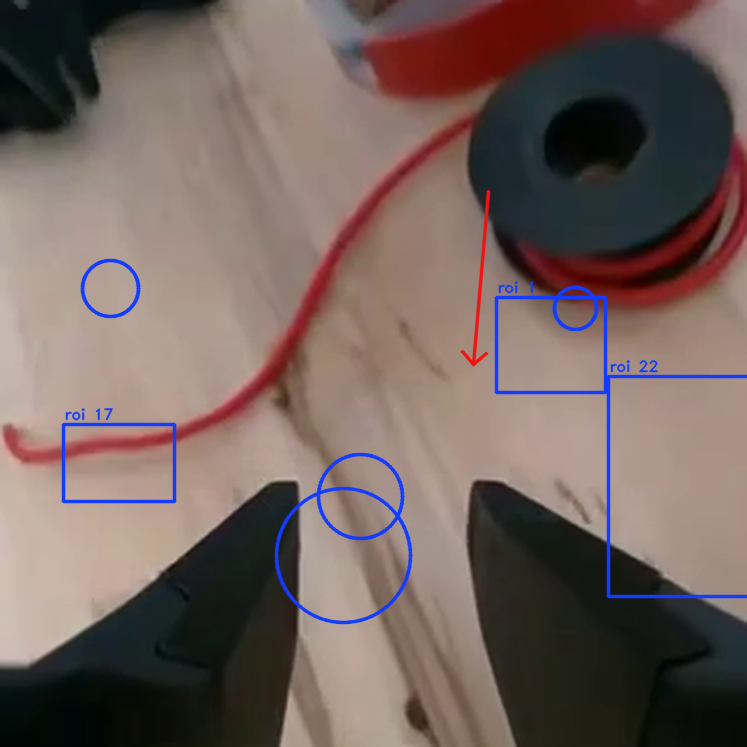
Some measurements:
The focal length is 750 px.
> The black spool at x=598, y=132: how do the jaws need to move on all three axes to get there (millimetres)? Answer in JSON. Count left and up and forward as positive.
{"left_mm": -67, "up_mm": 48, "forward_mm": 124}
